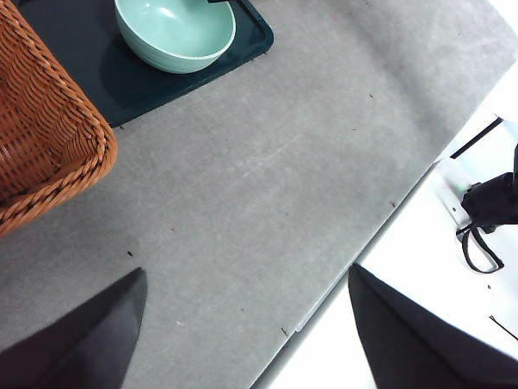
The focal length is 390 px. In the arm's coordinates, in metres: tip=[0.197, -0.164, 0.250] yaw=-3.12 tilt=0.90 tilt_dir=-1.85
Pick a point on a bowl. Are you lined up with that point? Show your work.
Bowl: at (175, 23)
Where the gripper would land, going straight down: (149, 348)
Error right in the image ≈ -0.013 m (measured parallel to the ground, though from here the point appears right of the landing spot)
Error up in the image ≈ 0.334 m
Image right, in the arm's axes = (cos(yaw), sin(yaw)) = (cos(-3.12), sin(-3.12)) = (-1.000, -0.022)
Image up, in the arm's axes = (-sin(yaw), cos(yaw)) = (0.022, -1.000)
Move = error right × image right + error up × image up = -0.013 × (-1.000, -0.022) + 0.334 × (0.022, -1.000) = (0.020, -0.334) m
New position = tip + move = (0.197, -0.164) + (0.020, -0.334) = (0.217, -0.498) m
Distance to move = √(0.020² + (-0.334)²) = 0.335 m
Lined up (within 0.02 m)? 0.335 ≥ 0.02, so no
